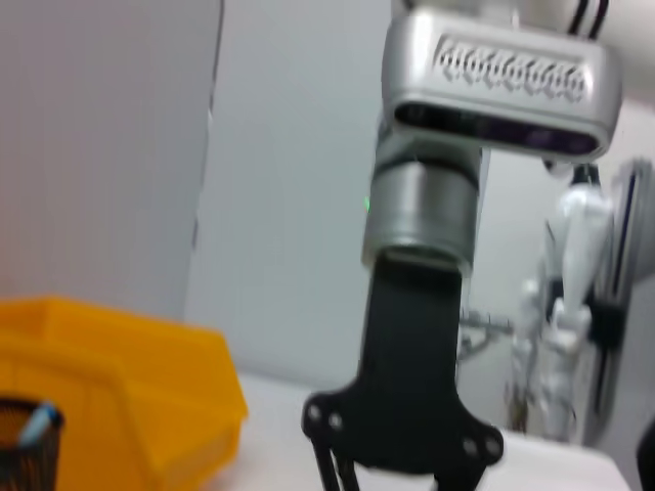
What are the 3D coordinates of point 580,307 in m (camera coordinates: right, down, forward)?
(0.732, 0.168, 1.769)

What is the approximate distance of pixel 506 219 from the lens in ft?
7.95

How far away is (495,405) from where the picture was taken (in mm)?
2415

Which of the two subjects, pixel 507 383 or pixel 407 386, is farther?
pixel 507 383

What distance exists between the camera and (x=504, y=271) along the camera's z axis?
2.42 metres

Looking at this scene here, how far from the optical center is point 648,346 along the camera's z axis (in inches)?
71.68

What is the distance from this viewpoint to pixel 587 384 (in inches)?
73.81

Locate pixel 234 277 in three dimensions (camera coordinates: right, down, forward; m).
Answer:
(-0.125, 0.043, 0.905)

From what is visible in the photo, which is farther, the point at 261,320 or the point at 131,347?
the point at 261,320

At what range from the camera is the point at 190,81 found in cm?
84.2

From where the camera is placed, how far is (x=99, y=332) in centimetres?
56.7

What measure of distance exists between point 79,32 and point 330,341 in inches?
19.28

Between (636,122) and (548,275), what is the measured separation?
2.481 feet

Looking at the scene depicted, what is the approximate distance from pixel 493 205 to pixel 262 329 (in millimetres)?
1746

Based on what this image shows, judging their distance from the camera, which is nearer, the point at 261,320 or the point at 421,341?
the point at 421,341

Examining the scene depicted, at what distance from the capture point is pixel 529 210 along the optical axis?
239.1 cm

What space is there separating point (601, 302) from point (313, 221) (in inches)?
51.69

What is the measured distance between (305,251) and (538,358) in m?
1.51

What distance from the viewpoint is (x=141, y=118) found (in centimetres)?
74.7

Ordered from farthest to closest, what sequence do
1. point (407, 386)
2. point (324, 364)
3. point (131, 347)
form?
point (324, 364)
point (131, 347)
point (407, 386)

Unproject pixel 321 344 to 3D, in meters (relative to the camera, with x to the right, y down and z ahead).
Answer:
(0.002, 0.134, 0.867)

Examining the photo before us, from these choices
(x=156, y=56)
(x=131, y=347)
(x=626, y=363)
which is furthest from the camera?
(x=626, y=363)

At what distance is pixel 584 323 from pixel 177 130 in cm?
135.3
